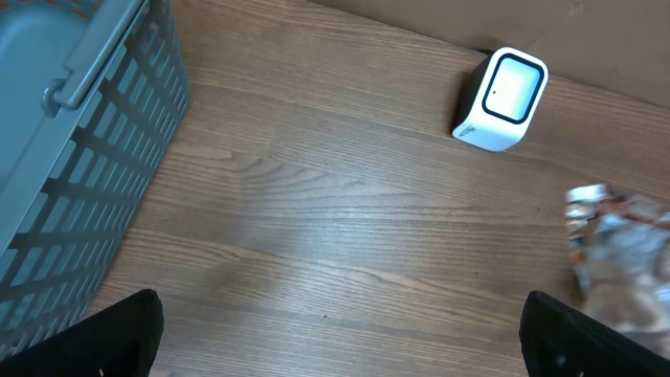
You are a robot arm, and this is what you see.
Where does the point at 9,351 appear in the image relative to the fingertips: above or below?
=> below
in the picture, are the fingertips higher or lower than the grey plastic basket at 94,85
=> lower
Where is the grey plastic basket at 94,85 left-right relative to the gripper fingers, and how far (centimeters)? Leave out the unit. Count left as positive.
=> 14
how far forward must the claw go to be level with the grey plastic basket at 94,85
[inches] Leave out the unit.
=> 5
